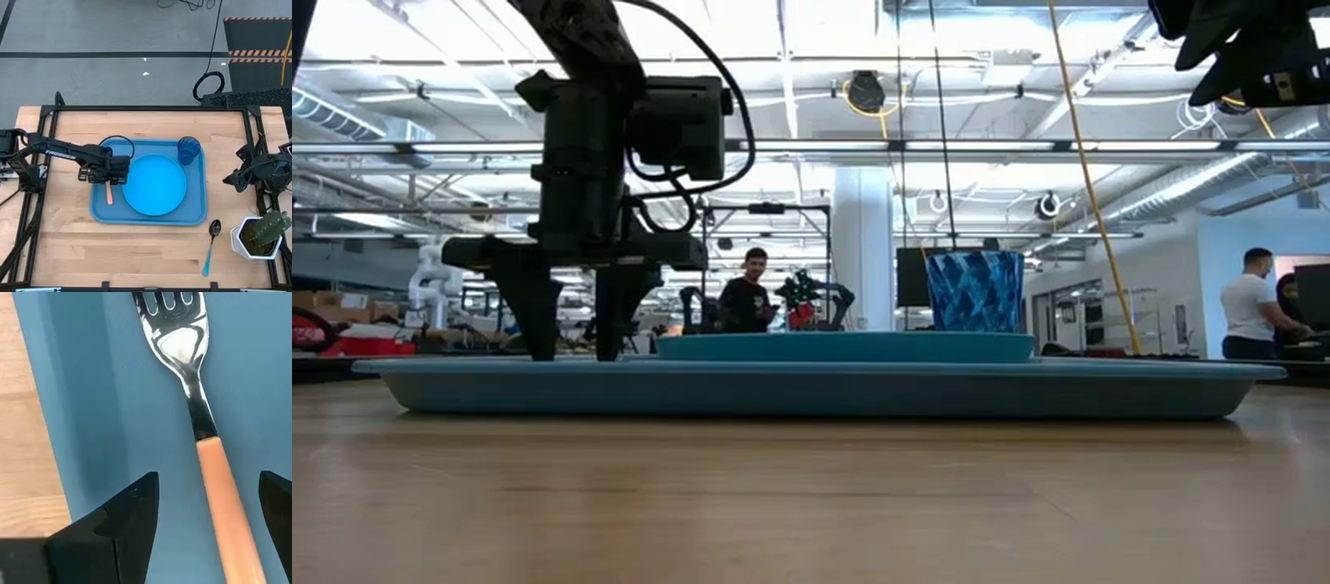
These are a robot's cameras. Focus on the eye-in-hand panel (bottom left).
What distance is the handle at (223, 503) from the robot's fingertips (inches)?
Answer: Around 0.4in to the handle at (223, 503).
